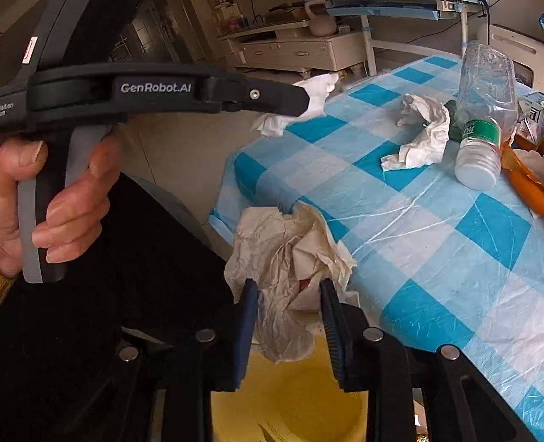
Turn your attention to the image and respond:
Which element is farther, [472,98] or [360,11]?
[360,11]

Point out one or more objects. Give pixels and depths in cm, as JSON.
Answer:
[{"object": "round yellow plastic bin", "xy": [289, 416], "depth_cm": 40.7}, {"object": "crumpled cream paper wad", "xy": [285, 262], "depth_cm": 13.0}]

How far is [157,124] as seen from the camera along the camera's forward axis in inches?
79.89

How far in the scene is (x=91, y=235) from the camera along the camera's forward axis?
13.7cm

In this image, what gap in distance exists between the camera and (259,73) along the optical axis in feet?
6.533

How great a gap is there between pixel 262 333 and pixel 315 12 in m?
1.641

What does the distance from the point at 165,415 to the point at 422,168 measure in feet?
0.777

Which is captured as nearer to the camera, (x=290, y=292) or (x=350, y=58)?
(x=290, y=292)

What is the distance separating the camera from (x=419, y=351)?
69 millimetres

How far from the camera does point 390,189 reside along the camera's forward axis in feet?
0.621

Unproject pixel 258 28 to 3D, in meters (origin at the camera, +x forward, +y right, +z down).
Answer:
(1.611, -0.136, -1.522)

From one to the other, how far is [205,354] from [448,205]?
188mm

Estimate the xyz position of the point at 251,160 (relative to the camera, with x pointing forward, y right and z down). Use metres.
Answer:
(0.268, -0.022, -0.065)

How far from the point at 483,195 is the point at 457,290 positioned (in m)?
0.095

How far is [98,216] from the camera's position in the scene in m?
0.134

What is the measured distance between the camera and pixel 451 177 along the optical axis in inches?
7.03

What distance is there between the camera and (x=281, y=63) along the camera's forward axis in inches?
65.36

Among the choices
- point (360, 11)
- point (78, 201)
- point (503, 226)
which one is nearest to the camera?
point (78, 201)
